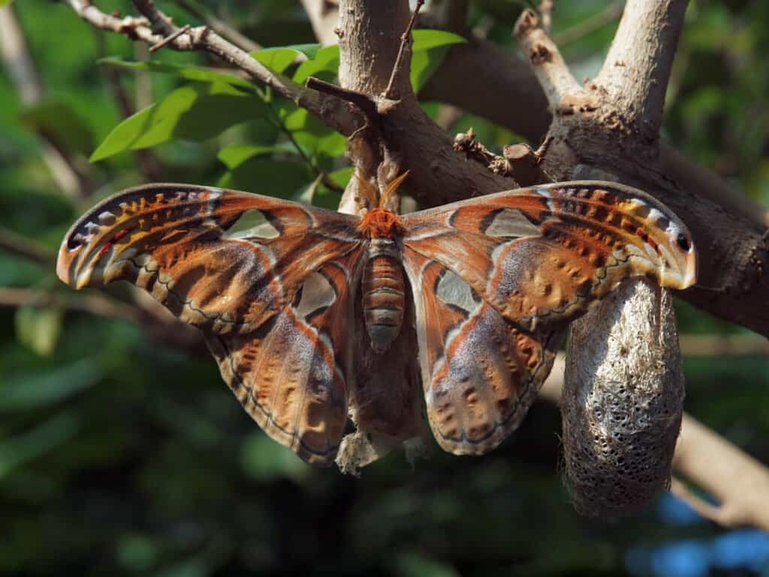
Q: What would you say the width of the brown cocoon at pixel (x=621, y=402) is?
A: 3.7 centimetres
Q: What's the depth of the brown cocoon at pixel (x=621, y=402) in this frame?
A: 47.1 centimetres
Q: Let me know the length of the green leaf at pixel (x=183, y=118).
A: 6.2 centimetres
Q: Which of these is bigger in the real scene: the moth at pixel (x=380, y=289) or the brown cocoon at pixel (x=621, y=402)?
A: the moth
